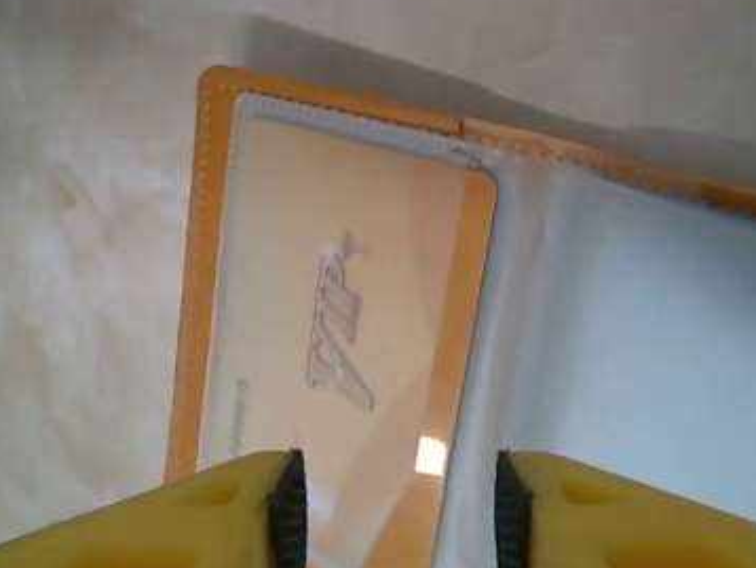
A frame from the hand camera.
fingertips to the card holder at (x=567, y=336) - 5 centimeters
